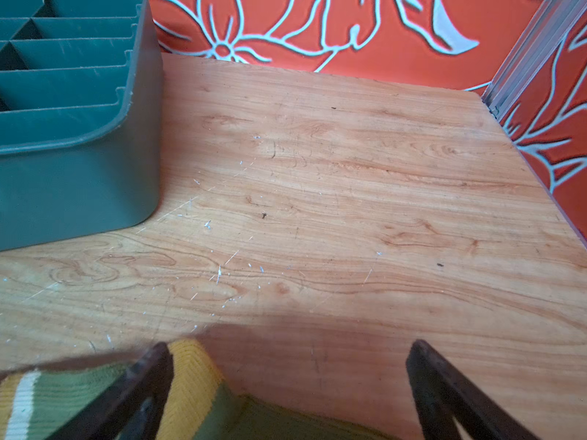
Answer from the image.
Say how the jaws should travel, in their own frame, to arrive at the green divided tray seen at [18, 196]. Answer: left by 159 millimetres, up by 30 millimetres and forward by 74 millimetres
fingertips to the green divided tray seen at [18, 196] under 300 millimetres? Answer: yes
